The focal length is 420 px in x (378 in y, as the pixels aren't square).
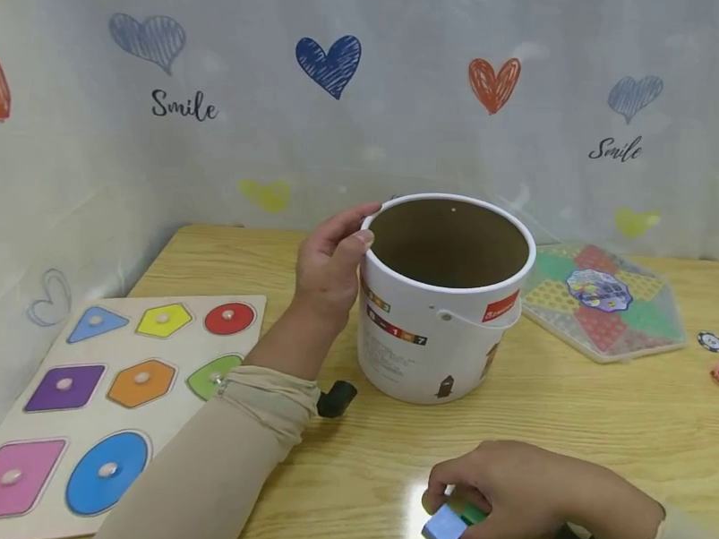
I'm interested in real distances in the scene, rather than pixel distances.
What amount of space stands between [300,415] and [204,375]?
18.4 centimetres

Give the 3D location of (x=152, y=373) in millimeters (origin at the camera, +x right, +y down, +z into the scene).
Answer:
(-228, 128, 542)

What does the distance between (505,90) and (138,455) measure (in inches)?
23.99

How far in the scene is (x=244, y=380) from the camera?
39.2 cm

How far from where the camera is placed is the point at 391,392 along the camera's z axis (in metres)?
0.512

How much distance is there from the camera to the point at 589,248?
70.4cm

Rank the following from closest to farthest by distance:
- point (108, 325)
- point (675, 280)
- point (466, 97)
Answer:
point (466, 97), point (108, 325), point (675, 280)

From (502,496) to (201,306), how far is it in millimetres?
452

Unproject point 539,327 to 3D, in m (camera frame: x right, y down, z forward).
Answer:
(0.255, 0.093, 0.576)

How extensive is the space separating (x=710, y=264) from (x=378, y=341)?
2.211ft

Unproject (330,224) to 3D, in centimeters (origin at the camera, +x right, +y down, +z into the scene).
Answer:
(-2.8, -5.1, 44.4)

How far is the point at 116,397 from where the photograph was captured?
524 millimetres

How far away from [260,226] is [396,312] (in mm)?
419

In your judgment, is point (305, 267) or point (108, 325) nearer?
point (305, 267)

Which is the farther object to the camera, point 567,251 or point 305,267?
point 567,251

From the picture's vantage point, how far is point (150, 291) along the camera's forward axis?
66.1 cm

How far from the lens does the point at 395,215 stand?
535mm

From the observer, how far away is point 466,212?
54.5 cm

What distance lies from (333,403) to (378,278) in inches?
6.18

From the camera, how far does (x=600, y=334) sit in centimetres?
56.0

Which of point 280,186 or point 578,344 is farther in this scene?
point 280,186

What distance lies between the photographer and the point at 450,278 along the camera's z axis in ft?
1.889

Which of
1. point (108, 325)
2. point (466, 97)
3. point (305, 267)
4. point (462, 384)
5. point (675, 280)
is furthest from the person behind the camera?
point (675, 280)
